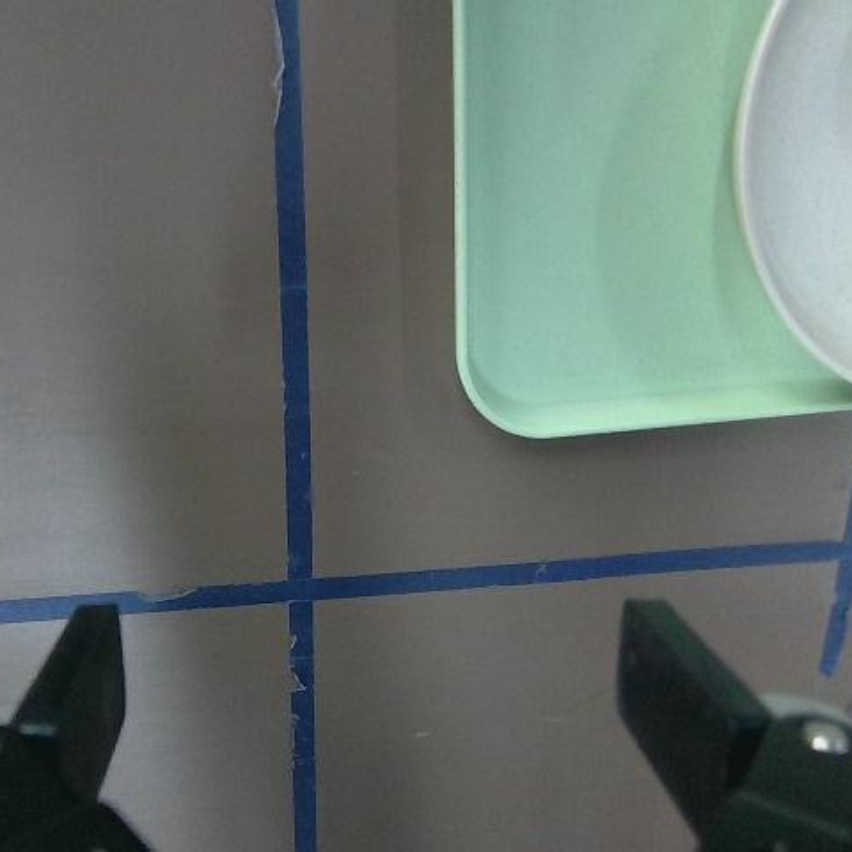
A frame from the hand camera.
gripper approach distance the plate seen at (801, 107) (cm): 17
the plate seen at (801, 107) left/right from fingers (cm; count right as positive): 16
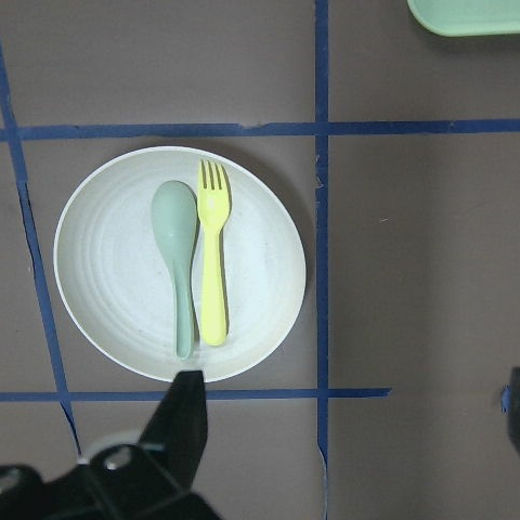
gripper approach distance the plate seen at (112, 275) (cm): 26
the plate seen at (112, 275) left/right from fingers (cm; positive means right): -19
